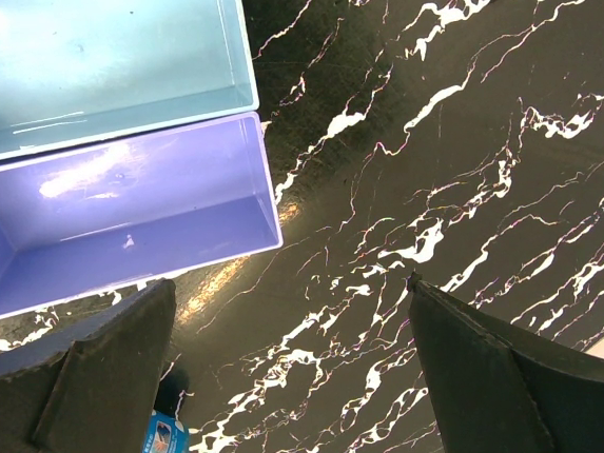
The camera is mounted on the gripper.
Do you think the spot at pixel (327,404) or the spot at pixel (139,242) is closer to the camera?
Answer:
The spot at pixel (139,242)
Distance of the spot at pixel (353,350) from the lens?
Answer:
14.3 in
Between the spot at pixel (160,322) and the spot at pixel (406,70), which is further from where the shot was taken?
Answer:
The spot at pixel (406,70)
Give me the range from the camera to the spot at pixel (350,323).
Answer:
13.8 in
